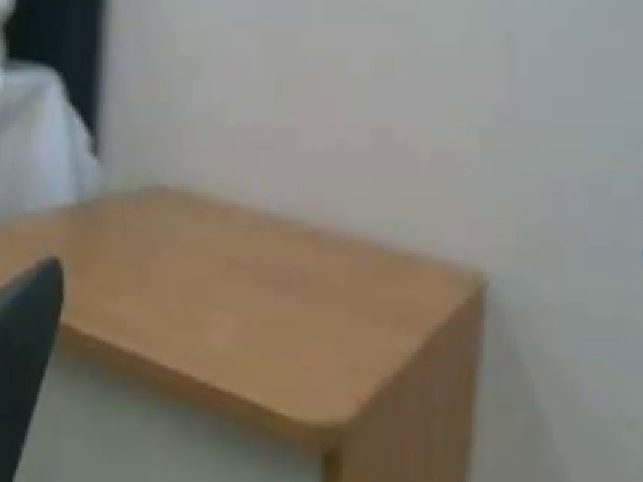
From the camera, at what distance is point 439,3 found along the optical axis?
0.697 metres

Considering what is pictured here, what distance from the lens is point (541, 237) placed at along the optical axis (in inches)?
26.90

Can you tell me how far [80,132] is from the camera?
33.60 inches

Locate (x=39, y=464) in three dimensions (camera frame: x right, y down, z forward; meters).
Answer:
(-0.207, 0.123, 0.535)

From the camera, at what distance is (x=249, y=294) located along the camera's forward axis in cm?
57.6

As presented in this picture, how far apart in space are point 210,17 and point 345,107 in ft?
0.589

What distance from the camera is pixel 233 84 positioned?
2.640 ft

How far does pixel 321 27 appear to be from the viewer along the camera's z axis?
29.60 inches

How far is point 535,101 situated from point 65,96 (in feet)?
1.725

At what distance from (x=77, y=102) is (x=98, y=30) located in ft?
0.230

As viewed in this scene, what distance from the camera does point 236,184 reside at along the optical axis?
0.816 m

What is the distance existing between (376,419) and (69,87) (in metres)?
0.553

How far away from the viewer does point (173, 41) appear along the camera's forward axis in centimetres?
83.2

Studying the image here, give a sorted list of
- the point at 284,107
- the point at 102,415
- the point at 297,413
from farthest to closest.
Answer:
the point at 284,107 > the point at 102,415 > the point at 297,413

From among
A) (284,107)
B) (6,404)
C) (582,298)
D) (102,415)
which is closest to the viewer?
(6,404)

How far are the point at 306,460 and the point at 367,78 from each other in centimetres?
38.0

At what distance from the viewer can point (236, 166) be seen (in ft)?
2.669

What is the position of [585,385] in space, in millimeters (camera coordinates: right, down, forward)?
(242, 99, 683)

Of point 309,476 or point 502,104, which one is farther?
point 502,104

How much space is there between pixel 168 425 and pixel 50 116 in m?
0.440

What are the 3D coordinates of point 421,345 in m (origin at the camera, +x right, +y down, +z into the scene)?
(0.073, 0.056, 0.540)

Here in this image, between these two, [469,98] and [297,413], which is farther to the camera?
[469,98]

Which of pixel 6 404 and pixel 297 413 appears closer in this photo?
pixel 6 404
